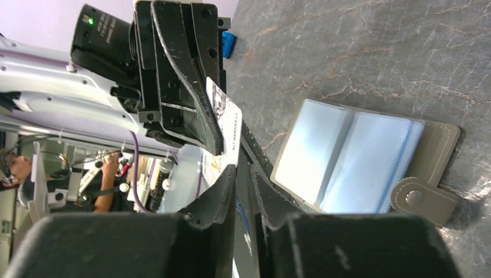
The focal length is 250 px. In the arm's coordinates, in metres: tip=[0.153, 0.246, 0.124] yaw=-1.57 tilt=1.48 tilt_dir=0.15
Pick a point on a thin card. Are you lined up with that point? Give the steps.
Thin card: pixel (227, 112)
Where the gripper would land if it went straight down: (355, 193)
Gap right in the image ≈ 0.014 m (measured parallel to the ground, though from here the point appears left of the landing spot)
Gap up in the image ≈ 0.026 m
Image right, in the arm's axes = (cos(yaw), sin(yaw)) = (cos(-1.57), sin(-1.57)) = (0.001, -1.000)
Image up, in the arm's axes = (-sin(yaw), cos(yaw)) = (1.000, 0.001)
Move = gap right * image right + gap up * image up = 0.014 * (0.001, -1.000) + 0.026 * (1.000, 0.001) = (0.026, -0.014) m
Goal = tip + move = (0.153, 0.246) + (0.026, -0.014) = (0.179, 0.232) m
Distance to move = sqrt(0.026^2 + (-0.014)^2) = 0.030 m
Lined up (within 0.02 m)? 0.030 >= 0.02, so no
